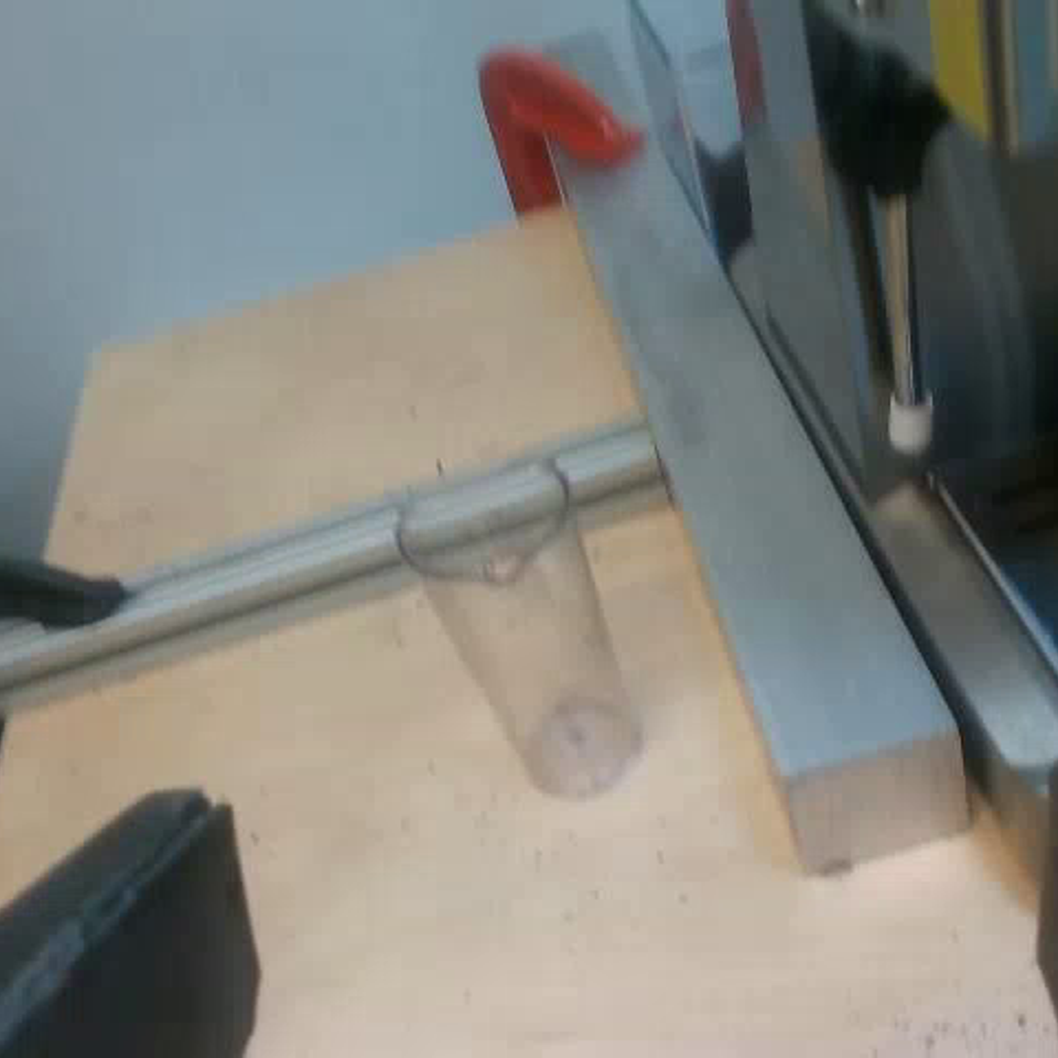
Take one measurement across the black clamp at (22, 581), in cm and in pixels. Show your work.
Real size ≈ 2.4 cm
Edges: (21, 560), (24, 620)
Size in the image = √((24 − 21)² + (620 − 560)²) = 60 px
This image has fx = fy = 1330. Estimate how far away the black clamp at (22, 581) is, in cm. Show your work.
Distance from the camera = focal length × real size ÷ size in the image = 1330 × 2.4 ÷ 60 = 53.2 cm
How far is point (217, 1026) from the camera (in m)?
0.113
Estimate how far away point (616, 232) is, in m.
0.603
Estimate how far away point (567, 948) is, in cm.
39.7
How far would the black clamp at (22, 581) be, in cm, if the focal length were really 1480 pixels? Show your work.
Distance from the camera = focal length × real size ÷ size in the image = 1480 × 2.4 ÷ 60 = 59.2 cm
